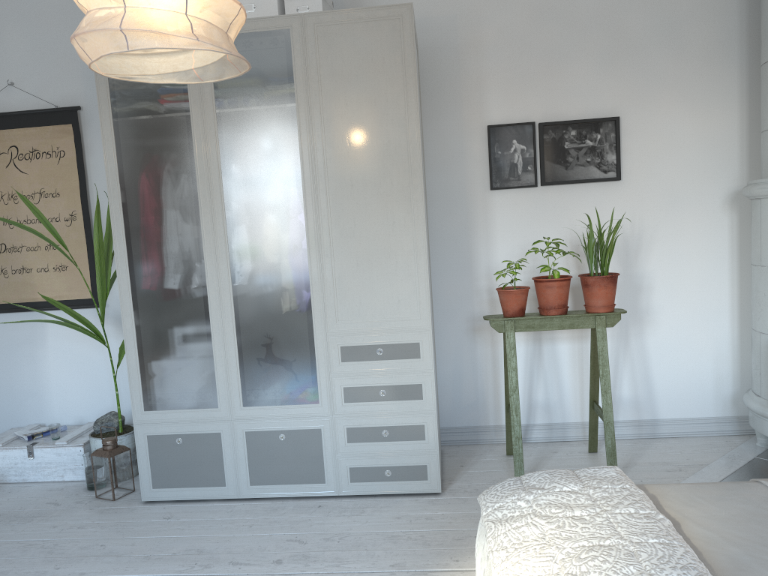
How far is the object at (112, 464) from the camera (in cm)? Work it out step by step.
Edge pixels: (115, 435), (115, 500)
Real size: about 32.5 cm
Apparent size = 500 - 435 = 65 px
Focal length: about 660 px
Depth = focal length * real size / apparent size = 660 * 32.5 / 65 = 330.0 cm
